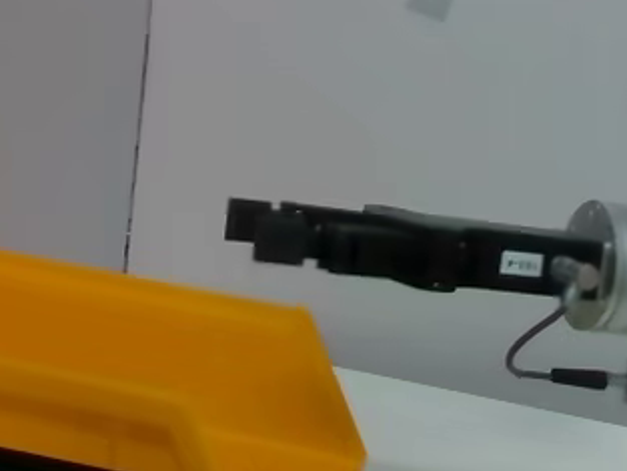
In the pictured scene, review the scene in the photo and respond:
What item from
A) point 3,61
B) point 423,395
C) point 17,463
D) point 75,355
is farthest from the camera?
point 423,395

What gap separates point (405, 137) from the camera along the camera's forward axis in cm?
88.1

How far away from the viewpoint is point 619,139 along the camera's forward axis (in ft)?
2.802

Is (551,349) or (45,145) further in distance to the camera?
(551,349)

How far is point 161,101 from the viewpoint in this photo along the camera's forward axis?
2.979ft

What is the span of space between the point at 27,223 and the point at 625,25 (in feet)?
1.387

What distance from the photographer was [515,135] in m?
0.866

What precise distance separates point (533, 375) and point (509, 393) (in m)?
0.027

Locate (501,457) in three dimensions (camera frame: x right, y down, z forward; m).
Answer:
(0.113, 0.135, 0.729)

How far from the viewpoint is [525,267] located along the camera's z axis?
21.34 inches

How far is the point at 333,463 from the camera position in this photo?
534mm

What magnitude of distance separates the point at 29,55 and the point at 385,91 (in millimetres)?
254

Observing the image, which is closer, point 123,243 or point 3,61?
point 3,61

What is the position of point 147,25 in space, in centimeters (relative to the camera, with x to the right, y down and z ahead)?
(-11.9, -15.2, 89.7)

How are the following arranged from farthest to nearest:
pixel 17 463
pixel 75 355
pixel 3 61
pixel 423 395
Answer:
1. pixel 423 395
2. pixel 3 61
3. pixel 75 355
4. pixel 17 463

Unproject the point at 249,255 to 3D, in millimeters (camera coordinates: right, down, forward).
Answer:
(-48, 15, 920)

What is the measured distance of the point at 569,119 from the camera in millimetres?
857

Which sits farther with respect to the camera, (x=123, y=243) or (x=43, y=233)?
(x=123, y=243)

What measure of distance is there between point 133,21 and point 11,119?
164 millimetres

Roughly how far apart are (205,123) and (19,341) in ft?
1.184

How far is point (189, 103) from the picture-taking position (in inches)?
35.63

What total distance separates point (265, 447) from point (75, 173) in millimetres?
349

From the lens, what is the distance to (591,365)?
2.922 ft
